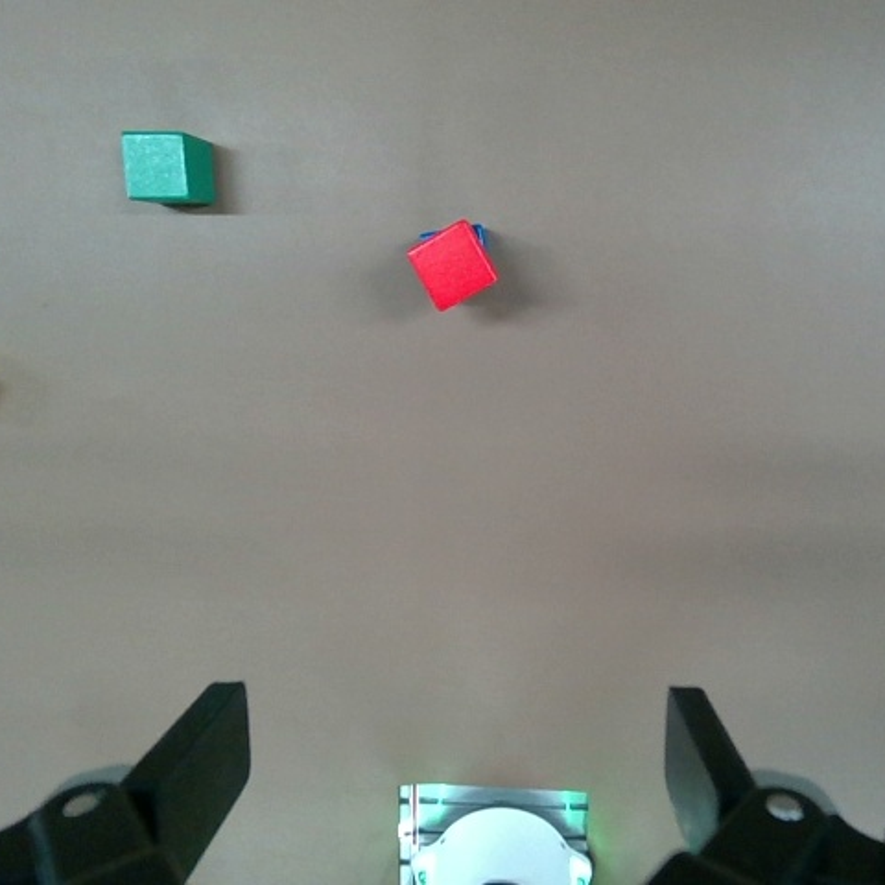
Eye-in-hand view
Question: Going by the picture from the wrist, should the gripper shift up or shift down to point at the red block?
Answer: up

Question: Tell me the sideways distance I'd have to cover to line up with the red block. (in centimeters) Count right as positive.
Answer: -2.7

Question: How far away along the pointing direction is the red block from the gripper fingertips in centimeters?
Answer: 37.1

